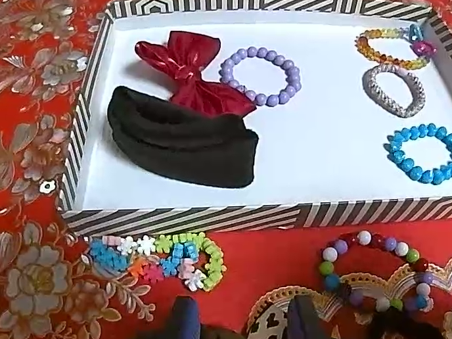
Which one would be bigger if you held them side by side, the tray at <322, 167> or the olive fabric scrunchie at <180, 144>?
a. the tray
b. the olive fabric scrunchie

a

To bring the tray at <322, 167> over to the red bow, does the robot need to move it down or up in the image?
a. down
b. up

b

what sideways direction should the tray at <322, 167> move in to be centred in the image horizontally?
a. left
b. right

a

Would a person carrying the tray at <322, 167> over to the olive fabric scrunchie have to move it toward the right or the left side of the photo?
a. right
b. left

b

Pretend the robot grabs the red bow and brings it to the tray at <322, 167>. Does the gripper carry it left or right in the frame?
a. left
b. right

b

